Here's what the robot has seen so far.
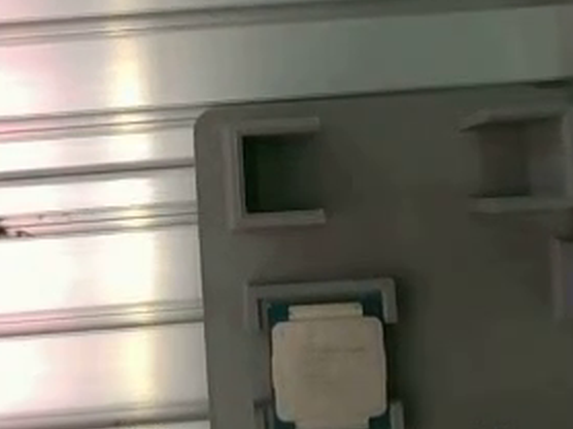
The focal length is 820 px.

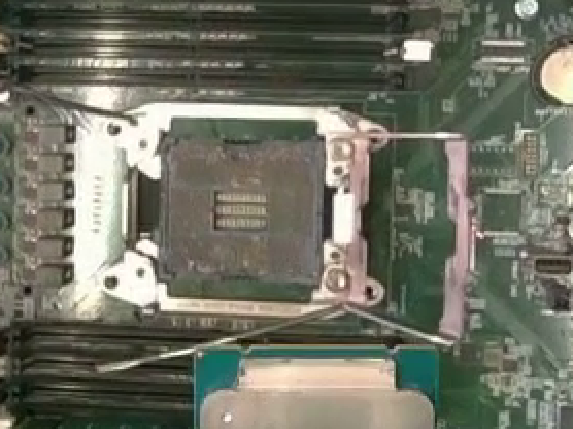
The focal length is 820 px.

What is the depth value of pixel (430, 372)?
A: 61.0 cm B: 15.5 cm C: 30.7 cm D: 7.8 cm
B: 15.5 cm
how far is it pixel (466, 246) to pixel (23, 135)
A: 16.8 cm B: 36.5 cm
A: 16.8 cm
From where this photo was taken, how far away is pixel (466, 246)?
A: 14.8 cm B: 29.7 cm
B: 29.7 cm
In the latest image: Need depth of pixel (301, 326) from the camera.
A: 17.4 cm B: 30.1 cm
B: 30.1 cm
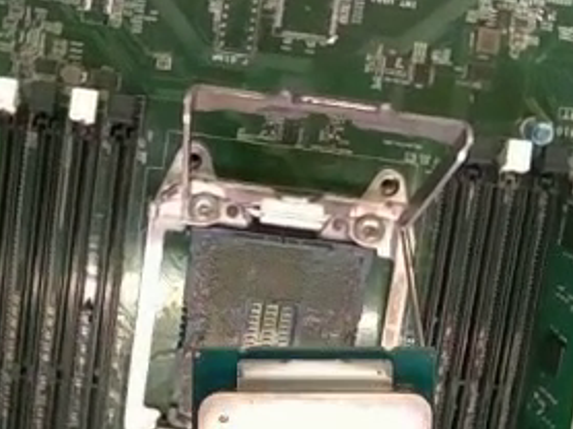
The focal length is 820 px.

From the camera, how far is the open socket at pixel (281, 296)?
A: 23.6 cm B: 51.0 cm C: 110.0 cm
A: 23.6 cm
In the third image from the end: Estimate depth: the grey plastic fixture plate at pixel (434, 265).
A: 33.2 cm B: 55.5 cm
A: 33.2 cm
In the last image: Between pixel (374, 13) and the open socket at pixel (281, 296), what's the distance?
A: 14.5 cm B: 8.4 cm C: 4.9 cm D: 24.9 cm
B: 8.4 cm
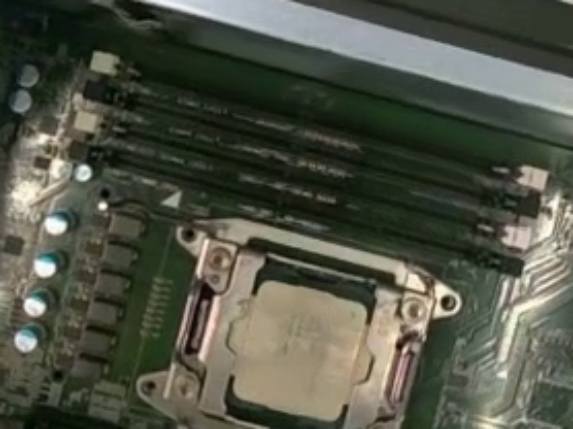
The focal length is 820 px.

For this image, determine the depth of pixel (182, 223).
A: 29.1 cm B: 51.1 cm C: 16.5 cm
A: 29.1 cm
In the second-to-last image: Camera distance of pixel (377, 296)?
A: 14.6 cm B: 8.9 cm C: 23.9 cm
C: 23.9 cm
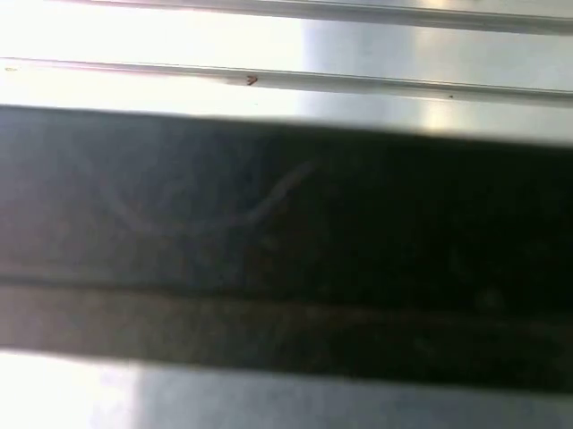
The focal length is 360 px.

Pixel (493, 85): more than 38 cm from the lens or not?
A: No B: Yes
A: No
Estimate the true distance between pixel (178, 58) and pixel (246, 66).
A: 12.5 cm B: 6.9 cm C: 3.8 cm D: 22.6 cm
C: 3.8 cm
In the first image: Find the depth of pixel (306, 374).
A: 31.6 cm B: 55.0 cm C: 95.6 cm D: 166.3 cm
A: 31.6 cm
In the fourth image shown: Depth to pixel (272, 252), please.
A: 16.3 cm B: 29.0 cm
B: 29.0 cm
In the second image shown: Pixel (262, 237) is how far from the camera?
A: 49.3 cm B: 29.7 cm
B: 29.7 cm
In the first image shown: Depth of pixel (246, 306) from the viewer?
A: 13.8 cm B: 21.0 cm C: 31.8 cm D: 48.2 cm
C: 31.8 cm
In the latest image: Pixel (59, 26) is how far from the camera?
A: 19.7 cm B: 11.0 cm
A: 19.7 cm
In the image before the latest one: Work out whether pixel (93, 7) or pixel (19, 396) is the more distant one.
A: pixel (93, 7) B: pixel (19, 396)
B: pixel (19, 396)
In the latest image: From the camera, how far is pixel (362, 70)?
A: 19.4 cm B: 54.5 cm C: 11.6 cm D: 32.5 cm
A: 19.4 cm
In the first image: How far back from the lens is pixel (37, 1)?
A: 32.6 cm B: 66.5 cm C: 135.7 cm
A: 32.6 cm
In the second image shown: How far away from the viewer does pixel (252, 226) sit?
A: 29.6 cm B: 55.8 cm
A: 29.6 cm
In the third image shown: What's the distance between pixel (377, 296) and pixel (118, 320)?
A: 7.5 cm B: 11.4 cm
A: 7.5 cm
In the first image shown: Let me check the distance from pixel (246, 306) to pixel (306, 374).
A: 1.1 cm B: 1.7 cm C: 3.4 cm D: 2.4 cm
C: 3.4 cm
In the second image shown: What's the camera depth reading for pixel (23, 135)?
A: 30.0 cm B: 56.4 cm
A: 30.0 cm
